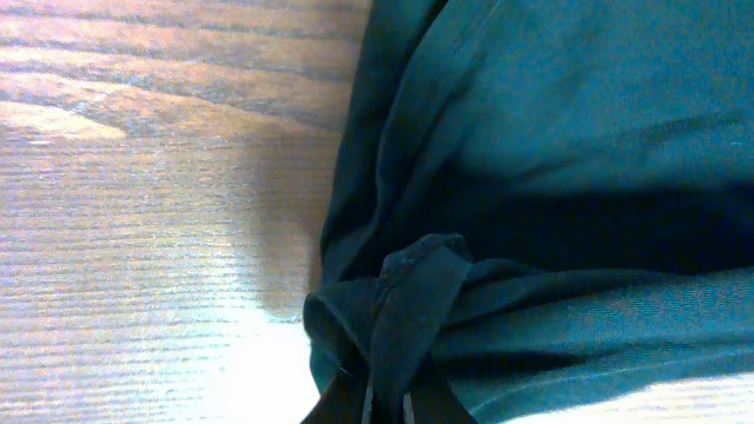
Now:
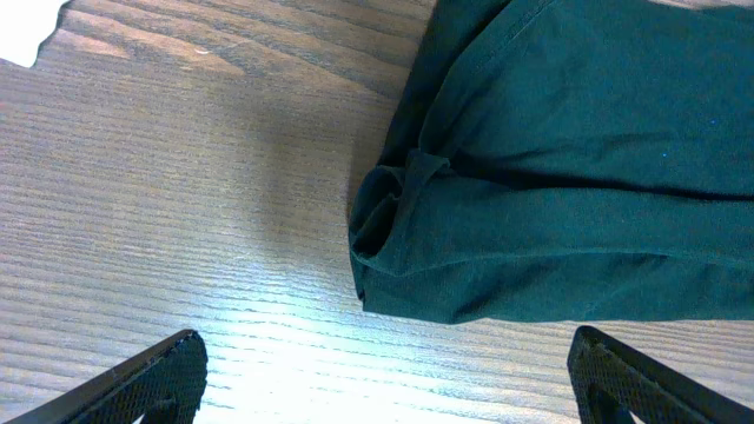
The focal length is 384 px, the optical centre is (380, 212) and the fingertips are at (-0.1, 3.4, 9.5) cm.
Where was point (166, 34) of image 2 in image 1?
[2, 99]
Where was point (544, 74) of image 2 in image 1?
[547, 53]
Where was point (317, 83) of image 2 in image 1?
[228, 128]
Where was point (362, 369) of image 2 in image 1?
out of view
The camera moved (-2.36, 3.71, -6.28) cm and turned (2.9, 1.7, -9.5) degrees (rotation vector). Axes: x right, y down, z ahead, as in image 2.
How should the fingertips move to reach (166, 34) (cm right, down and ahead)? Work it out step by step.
In image 1: (2, 99)
Lens distortion: small
With the camera's turn undone = (2, 99) rotated by (-2.9, -1.7, 9.5) degrees = (9, 55)
Parallax in x = 9 − 166 = -157 px
Pixels from centre = 9 − 380 = -371 px
Depth = (focal length × move right − pixels from centre × move ahead) / parallax = (384 × (-2.36) − (-371) × (-6.28)) / (-157) = (-906.24 − 2329.88) / (-157) = -3236.12 / (-157) = 20.6 cm
Right of the camera ≈ -11.6 cm
Down from the camera ≈ -9.7 cm
Offset = (right, down, depth) − fingertips = (-11.6, -9.7, 20.6) − (-0.1, 3.4, 9.5) = (-11.5, -13.1, 11.1) cm
Would closing now pinch that exact spot? no
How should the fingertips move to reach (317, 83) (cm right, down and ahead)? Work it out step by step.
In image 1: (228, 128)
Lens distortion: small
With the camera's turn undone = (228, 128) rotated by (-2.9, -1.7, 9.5) degrees = (231, 122)
Parallax in x = 231 − 317 = -86 px
Pixels from centre = 231 − 380 = -149 px
Depth = (focal length × move right − pixels from centre × move ahead) / parallax = (384 × (-2.36) − (-149) × (-6.28)) / (-86) = (-906.24 − 935.72) / (-86) = -1841.96 / (-86) = 21.4 cm
Right of the camera = (x − centre x) × depth / focal length = (317 − 380) × 21.4 / 384 = -3.5 cm
Down from the camera = (y − centre y) × depth / focal length = (83 − 212) × 21.4 / 384 = -7.2 cm
Offset = (right, down, depth) − fingertips = (-3.5, -7.2, 21.4) − (-0.1, 3.4, 9.5) = (-3.4, -10.6, 11.9) cm
Would closing now pinch that exact spot? no
